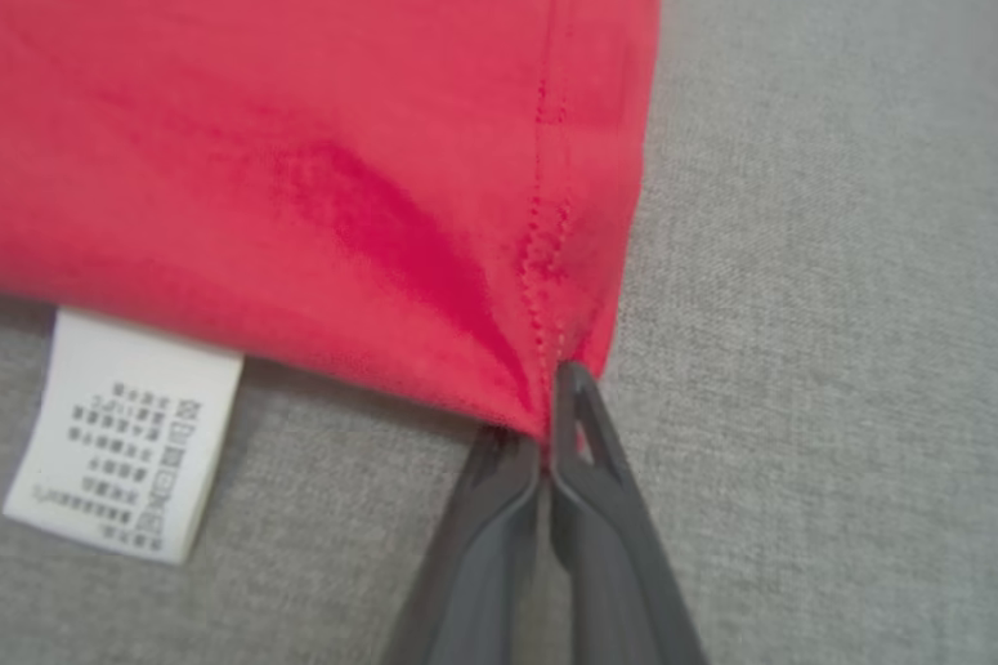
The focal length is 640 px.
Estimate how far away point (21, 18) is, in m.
0.121
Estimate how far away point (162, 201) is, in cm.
10.2
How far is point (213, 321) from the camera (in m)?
0.089
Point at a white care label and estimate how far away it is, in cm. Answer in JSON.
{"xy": [122, 440], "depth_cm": 8.6}
